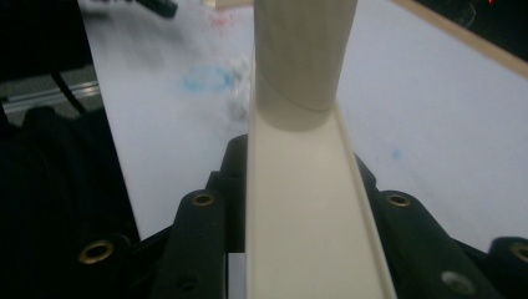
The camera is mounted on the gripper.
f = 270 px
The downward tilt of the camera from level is 51°.
